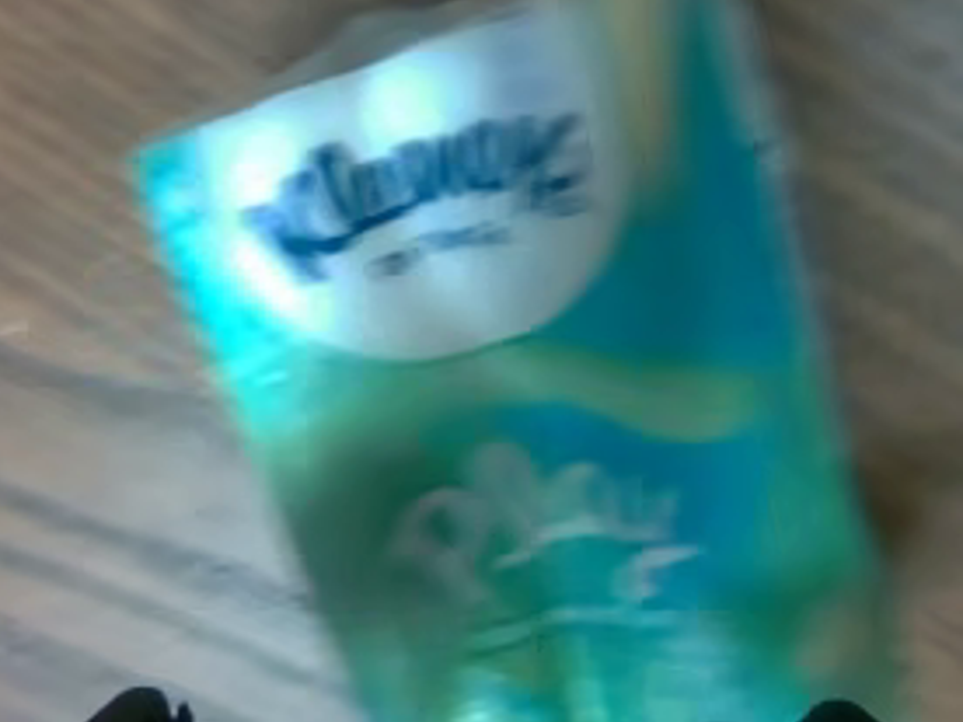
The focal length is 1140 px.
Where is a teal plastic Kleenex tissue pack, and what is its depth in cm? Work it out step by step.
Location: (479, 242)
Edges: (270, 481), (822, 346)
Size in pixels = sqrt((822 - 270)^2 + (481 - 346)^2) = 568 px
Physical size ≈ 5.0 cm
Distance from the camera = focal length * physical size / size in pixels = 1140 * 5.0 / 568 = 10.0 cm
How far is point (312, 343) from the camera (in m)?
0.098
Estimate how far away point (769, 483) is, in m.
0.095
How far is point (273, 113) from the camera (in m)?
0.093
